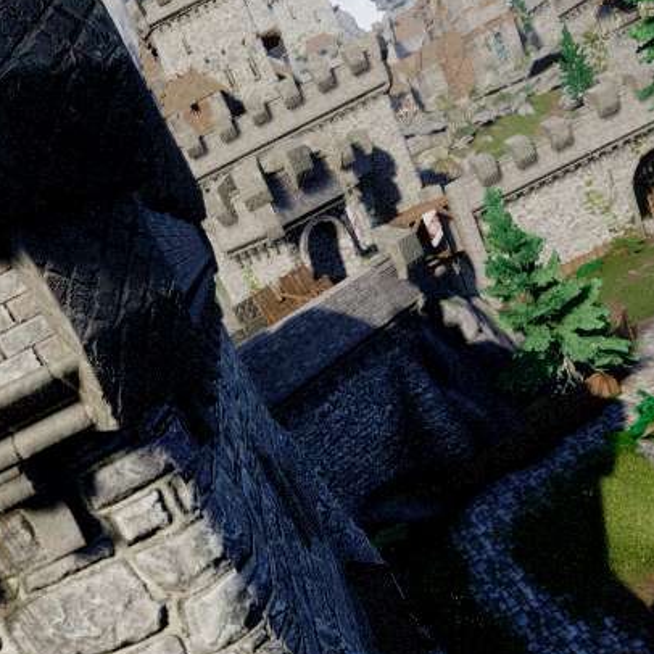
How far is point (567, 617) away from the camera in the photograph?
16.1 m

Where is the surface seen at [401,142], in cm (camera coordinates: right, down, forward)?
(606, -1571, 4710)

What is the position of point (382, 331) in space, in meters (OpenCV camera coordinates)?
(2.40, 0.29, 24.45)

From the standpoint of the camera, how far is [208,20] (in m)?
53.3

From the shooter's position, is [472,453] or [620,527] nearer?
[620,527]

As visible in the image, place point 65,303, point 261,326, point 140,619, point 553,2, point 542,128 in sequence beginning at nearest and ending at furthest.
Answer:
point 65,303 → point 140,619 → point 261,326 → point 542,128 → point 553,2

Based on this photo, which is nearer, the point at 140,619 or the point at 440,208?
the point at 140,619

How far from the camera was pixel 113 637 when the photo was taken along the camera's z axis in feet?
12.9

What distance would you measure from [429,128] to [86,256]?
82.4 meters

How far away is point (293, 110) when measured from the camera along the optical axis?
44481 mm

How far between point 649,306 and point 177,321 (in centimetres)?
3701

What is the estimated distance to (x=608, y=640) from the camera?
14987mm

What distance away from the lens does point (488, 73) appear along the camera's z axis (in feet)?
269

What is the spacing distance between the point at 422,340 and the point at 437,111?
6335cm

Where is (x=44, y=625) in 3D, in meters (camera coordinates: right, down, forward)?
(-2.32, 2.45, 3.79)

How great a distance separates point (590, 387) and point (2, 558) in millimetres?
24711

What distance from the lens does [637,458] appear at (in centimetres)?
1944

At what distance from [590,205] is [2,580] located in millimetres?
48671

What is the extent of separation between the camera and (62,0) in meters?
2.90

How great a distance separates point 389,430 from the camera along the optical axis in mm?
24804

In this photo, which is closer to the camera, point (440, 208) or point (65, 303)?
point (65, 303)

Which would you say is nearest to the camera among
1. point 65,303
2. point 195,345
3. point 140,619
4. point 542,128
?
point 65,303

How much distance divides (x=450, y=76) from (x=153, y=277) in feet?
303
